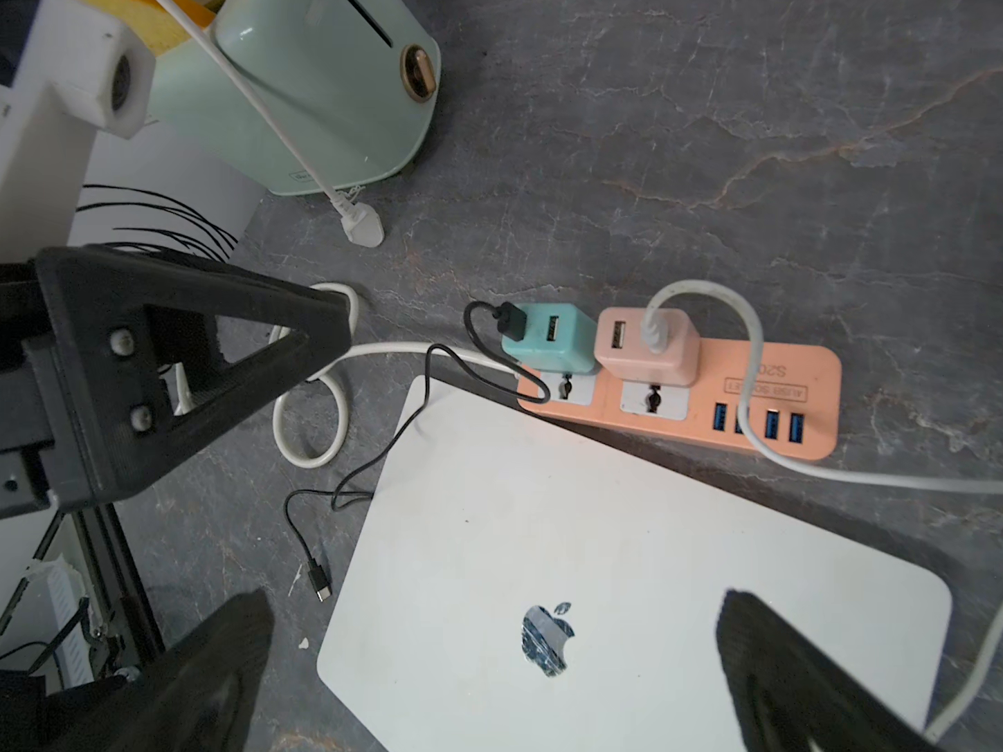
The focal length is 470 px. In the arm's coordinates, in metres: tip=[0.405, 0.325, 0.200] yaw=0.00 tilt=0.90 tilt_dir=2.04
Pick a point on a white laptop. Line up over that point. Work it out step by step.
White laptop: at (548, 564)
Spot straight below the gripper: (666, 555)
Offset right in the picture ≈ -0.065 m
Offset up in the picture ≈ -0.007 m
Picture right, in the arm's axes = (cos(yaw), sin(yaw)) = (cos(0.00), sin(0.00)) = (1.000, 0.000)
Picture up, in the arm's axes = (-sin(yaw), cos(yaw)) = (0.000, 1.000)
Move = offset right * picture right + offset up * picture up = -0.065 * (1.000, 0.000) + (-0.007) * (0.000, 1.000) = (-0.065, -0.007) m
Goal = tip + move = (0.405, 0.325) + (-0.065, -0.007) = (0.340, 0.318) m
Distance to move = sqrt((-0.065)^2 + (-0.007)^2) = 0.065 m
Lined up to begin with (within 0.02 m)? 0.065 >= 0.02, so no
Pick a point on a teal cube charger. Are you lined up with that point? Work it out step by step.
Teal cube charger: at (558, 342)
Spot straight below the gripper: (666, 555)
Offset right in the picture ≈ -0.029 m
Offset up in the picture ≈ 0.092 m
Picture right, in the arm's axes = (cos(yaw), sin(yaw)) = (cos(0.00), sin(0.00)) = (1.000, 0.000)
Picture up, in the arm's axes = (-sin(yaw), cos(yaw)) = (0.000, 1.000)
Move = offset right * picture right + offset up * picture up = -0.029 * (1.000, 0.000) + 0.092 * (0.000, 1.000) = (-0.029, 0.092) m
Goal = tip + move = (0.405, 0.325) + (-0.029, 0.092) = (0.376, 0.417) m
Distance to move = sqrt((-0.029)^2 + 0.092^2) = 0.096 m
Lined up (within 0.02 m)? 0.096 >= 0.02, so no
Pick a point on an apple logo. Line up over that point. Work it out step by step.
Apple logo: at (548, 630)
Spot straight below the gripper: (666, 555)
Offset right in the picture ≈ -0.066 m
Offset up in the picture ≈ -0.039 m
Picture right, in the arm's axes = (cos(yaw), sin(yaw)) = (cos(0.00), sin(0.00)) = (1.000, 0.000)
Picture up, in the arm's axes = (-sin(yaw), cos(yaw)) = (0.000, 1.000)
Move = offset right * picture right + offset up * picture up = -0.066 * (1.000, 0.000) + (-0.039) * (0.000, 1.000) = (-0.066, -0.039) m
Goal = tip + move = (0.405, 0.325) + (-0.066, -0.039) = (0.339, 0.286) m
Distance to move = sqrt((-0.066)^2 + (-0.039)^2) = 0.077 m
Lined up to begin with (within 0.02 m)? 0.077 >= 0.02, so no
